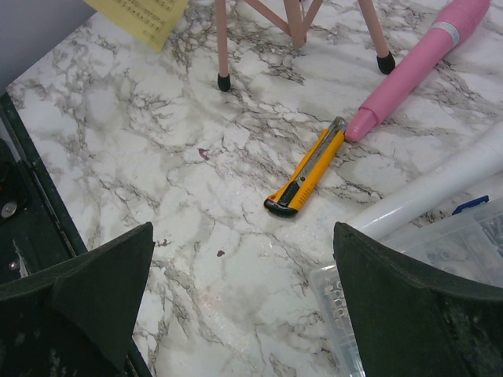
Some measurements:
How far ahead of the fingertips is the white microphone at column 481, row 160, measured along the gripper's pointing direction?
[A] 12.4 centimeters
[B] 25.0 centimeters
A
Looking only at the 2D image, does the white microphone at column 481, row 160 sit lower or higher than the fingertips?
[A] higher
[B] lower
A
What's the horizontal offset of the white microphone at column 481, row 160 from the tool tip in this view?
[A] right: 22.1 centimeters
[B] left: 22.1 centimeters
A
